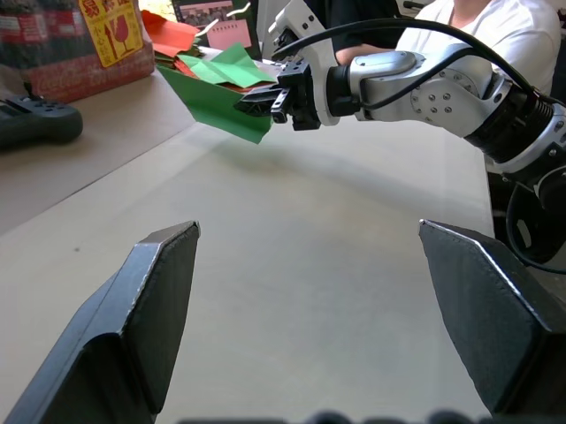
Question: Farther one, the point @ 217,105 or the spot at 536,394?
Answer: The point @ 217,105

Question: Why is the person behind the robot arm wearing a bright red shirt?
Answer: The person's shirt is actually white, not bright red.

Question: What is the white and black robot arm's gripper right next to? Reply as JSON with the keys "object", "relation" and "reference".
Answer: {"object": "robot arm's gripper", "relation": "next to", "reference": "green paper"}

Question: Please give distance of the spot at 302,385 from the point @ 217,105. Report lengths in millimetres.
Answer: 311 mm

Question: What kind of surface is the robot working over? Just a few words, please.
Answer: A smooth, white tabletop

